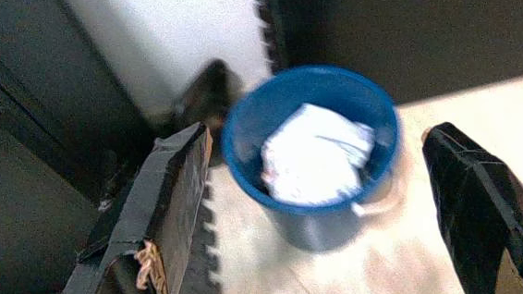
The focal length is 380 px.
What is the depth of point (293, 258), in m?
0.809
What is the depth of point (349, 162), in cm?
75.3
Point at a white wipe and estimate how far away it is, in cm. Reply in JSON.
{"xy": [315, 153], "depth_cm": 75.8}
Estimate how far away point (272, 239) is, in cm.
84.2
